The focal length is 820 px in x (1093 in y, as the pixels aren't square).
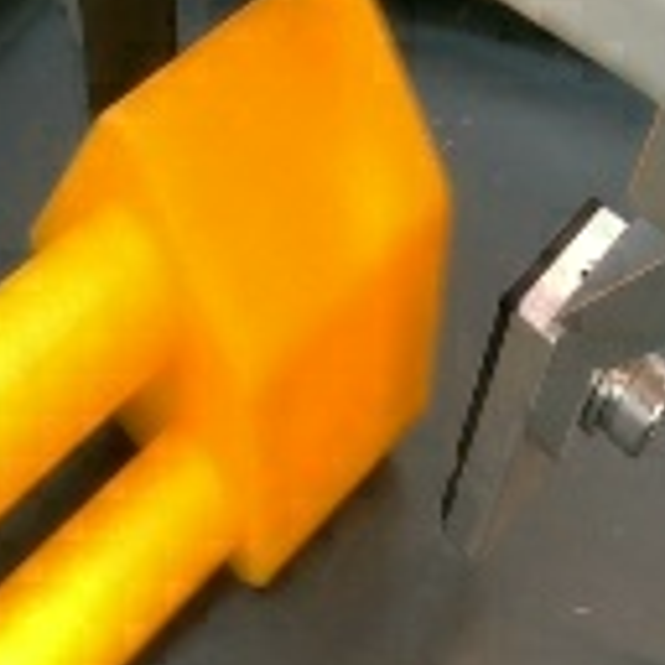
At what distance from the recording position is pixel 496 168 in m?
0.212

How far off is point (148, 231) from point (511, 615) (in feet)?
0.258

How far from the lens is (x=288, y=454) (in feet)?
0.408

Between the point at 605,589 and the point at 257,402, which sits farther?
the point at 605,589

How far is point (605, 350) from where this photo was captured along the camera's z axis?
11.3 cm

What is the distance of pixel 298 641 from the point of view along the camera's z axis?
13.5 centimetres

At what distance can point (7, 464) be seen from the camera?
103 mm

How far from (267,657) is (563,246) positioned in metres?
0.067

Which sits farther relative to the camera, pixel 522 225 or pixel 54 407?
pixel 522 225

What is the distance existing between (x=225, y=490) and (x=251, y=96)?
0.045 meters

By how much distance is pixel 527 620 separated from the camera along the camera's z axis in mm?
141

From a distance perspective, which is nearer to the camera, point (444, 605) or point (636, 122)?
point (444, 605)

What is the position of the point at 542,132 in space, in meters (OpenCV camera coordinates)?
(0.053, -0.038, 0.222)

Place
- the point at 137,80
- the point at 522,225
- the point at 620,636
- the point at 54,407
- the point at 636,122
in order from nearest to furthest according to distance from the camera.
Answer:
the point at 54,407, the point at 620,636, the point at 137,80, the point at 522,225, the point at 636,122

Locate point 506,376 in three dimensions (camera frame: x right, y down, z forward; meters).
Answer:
(0.025, 0.005, 0.120)

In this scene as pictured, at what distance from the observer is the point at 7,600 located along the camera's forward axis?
11.5cm

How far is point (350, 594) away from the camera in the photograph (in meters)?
0.141

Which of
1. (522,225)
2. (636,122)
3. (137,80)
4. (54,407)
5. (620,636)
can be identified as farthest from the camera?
(636,122)

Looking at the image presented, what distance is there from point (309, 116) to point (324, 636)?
0.210 feet

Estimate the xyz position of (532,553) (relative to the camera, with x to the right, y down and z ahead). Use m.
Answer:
(0.036, 0.030, 0.149)

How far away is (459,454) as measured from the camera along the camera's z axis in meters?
0.137

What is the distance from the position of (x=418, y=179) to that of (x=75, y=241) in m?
0.051
